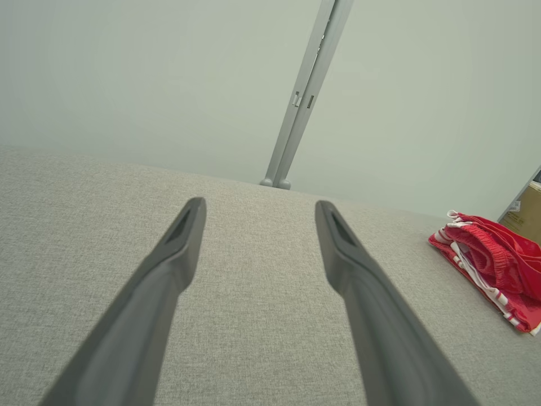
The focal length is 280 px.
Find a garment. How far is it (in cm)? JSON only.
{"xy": [503, 263], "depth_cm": 33.6}
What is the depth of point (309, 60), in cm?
62.5
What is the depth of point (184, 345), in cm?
20.2
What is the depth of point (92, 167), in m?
0.36
